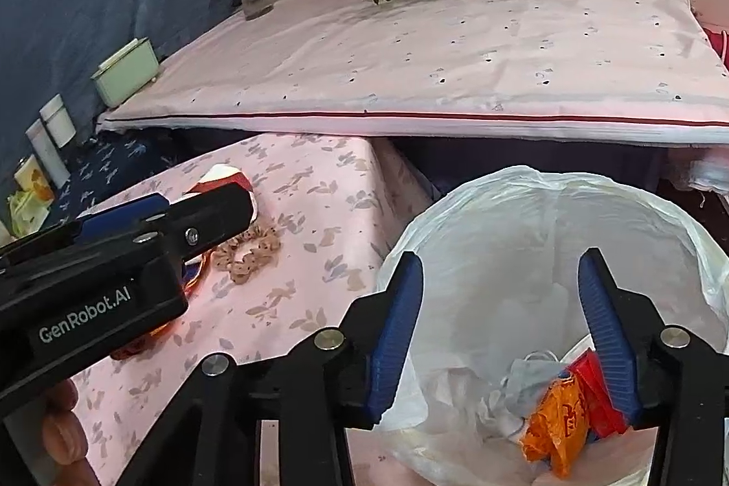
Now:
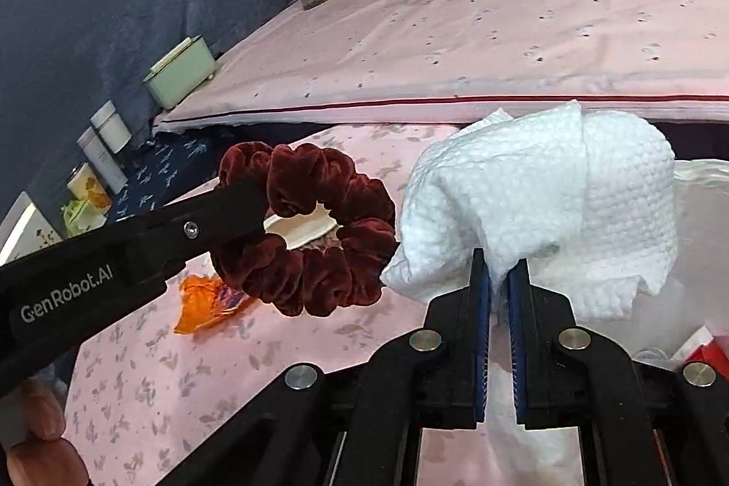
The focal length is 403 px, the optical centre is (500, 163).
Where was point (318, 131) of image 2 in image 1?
[246, 137]
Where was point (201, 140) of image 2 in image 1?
[140, 140]
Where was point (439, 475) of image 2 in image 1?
hidden
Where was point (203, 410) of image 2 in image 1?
[132, 384]
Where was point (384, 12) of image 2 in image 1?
[316, 29]
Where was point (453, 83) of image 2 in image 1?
[363, 100]
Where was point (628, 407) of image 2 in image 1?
on the gripper
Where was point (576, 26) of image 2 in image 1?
[481, 52]
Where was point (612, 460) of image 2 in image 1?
on the gripper
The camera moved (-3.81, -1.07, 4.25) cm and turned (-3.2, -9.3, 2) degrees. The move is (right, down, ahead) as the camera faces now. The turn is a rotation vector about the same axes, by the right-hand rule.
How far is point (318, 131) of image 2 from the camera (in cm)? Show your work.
Match in image 1: (246, 137)
Lens distortion: too large to triangulate
Estimated depth: about 51.0 cm
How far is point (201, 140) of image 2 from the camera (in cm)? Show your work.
Match in image 1: (140, 140)
Lens distortion: too large to triangulate
Estimated depth: about 71.1 cm
